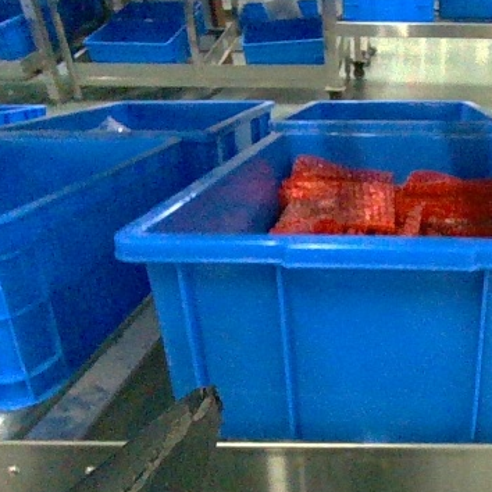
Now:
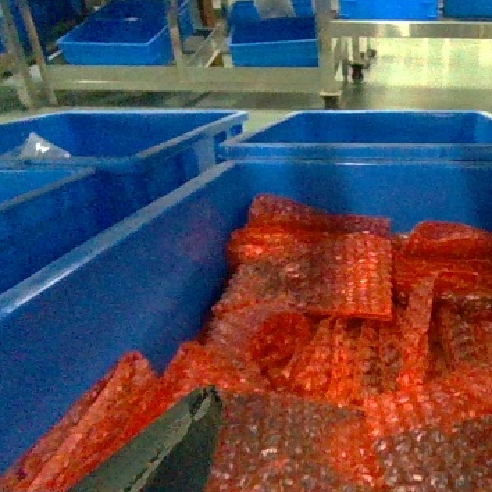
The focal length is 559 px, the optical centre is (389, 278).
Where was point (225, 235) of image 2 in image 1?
[277, 183]
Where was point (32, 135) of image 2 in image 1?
[109, 118]
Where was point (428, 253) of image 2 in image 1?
[419, 193]
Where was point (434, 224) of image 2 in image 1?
[423, 173]
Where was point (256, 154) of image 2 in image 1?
[296, 128]
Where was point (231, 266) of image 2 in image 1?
[282, 203]
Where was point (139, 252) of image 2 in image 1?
[239, 179]
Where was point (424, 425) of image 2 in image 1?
hidden
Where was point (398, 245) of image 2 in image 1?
[398, 189]
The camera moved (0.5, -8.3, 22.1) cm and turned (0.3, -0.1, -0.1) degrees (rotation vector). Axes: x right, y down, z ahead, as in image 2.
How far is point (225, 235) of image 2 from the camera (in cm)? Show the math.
In image 1: (277, 183)
Lens distortion: small
Without the rotation = (277, 183) rotated by (-0.3, 0.1, 0.1) degrees = (278, 186)
Parallax in x = 278 - 225 = 53 px
Pixels from centre = 278 - 389 = -111 px
Depth = (focal length * move right - pixels from centre * move ahead) / parallax = (559 * 0.5 - (-111) * 22.1) / 53 = (279.5 - (-2453.1)) / 53 = 2732.6 / 53 = 51.6 cm
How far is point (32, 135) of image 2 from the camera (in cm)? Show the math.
In image 1: (109, 118)
Lens distortion: small
Without the rotation = (109, 118) rotated by (-0.3, 0.1, 0.1) degrees = (111, 121)
Parallax in x = 111 - 32 = 79 px
Pixels from centre = 111 - 389 = -278 px
Depth = (focal length * move right - pixels from centre * move ahead) / parallax = (559 * 0.5 - (-278) * 22.1) / 79 = (279.5 - (-6143.8)) / 79 = 6423.3 / 79 = 81.3 cm
